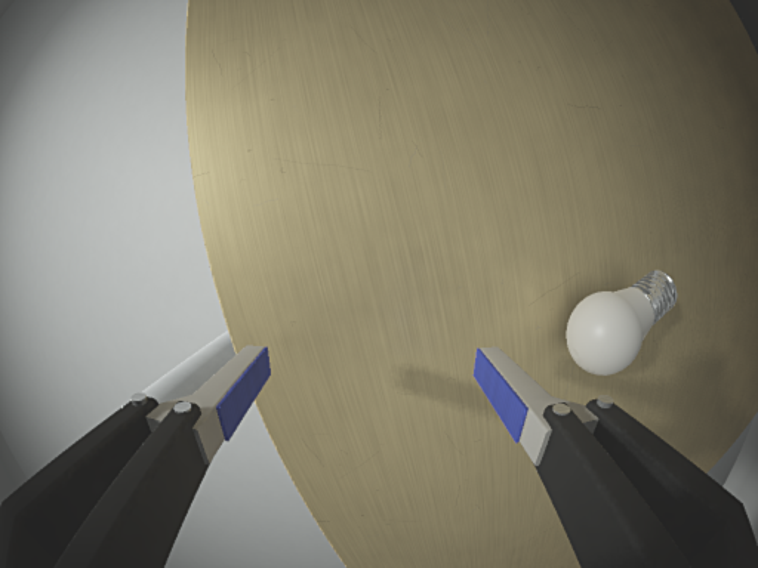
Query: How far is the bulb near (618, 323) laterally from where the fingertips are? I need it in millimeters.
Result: Right by 107 mm.
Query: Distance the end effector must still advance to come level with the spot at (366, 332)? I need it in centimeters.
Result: 3.3 cm.
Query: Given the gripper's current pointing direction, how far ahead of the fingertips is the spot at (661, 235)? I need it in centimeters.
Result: 3.9 cm.
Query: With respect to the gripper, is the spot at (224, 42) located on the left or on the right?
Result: Left.
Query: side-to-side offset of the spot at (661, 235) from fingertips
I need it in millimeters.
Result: Right by 190 mm.
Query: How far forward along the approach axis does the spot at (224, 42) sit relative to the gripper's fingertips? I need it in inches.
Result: 1.5 in.
